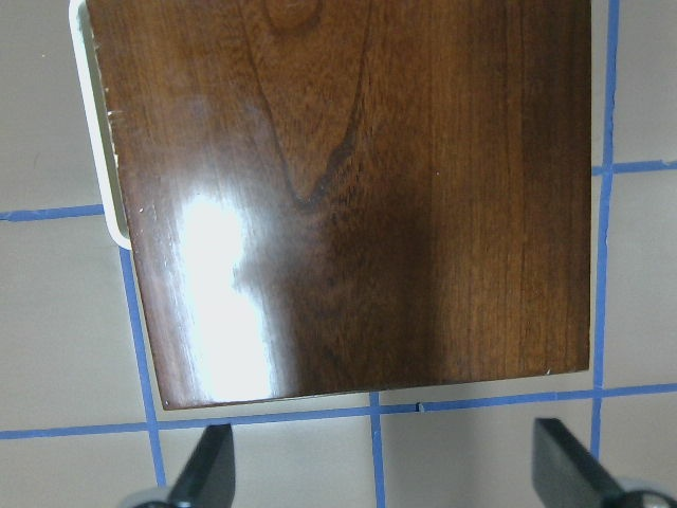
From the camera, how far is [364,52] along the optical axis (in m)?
0.259

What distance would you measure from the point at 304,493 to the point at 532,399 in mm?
274

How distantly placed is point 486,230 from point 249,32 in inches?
6.58

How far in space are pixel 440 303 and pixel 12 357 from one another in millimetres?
473

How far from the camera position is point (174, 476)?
54.6 cm

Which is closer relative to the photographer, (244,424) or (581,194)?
(581,194)

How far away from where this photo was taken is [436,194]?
10.81 inches

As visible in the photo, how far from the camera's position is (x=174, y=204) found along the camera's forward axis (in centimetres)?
27.2

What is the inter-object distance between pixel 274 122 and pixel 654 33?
0.407 metres

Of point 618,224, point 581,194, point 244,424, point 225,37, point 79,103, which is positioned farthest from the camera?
point 244,424

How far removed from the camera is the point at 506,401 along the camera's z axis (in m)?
0.532

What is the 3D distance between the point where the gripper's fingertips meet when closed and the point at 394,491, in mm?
446

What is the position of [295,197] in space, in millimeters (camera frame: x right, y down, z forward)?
(-25, -33, 273)

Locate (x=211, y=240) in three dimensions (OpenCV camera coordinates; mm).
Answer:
(-73, -9, 277)

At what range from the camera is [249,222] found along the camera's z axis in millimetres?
275

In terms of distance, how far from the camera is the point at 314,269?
0.282m

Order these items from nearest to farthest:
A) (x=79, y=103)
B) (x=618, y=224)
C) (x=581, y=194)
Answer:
1. (x=581, y=194)
2. (x=79, y=103)
3. (x=618, y=224)

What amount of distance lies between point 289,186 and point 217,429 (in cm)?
15.8

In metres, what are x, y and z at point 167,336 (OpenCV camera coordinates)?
(-0.101, 0.047, 0.287)

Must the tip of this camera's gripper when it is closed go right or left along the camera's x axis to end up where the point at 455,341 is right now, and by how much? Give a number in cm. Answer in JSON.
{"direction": "right", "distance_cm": 5.5}

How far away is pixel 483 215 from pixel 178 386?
20.5 cm

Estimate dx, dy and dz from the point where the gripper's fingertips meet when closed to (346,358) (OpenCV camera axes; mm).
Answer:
(-9, 4, 132)

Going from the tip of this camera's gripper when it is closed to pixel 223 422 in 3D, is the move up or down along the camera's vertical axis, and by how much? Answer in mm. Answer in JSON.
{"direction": "down", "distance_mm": 128}

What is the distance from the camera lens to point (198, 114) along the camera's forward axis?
26.3cm

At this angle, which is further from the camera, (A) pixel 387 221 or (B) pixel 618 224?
(B) pixel 618 224

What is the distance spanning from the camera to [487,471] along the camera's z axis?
0.548 metres

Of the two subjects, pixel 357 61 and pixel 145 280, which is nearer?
pixel 357 61
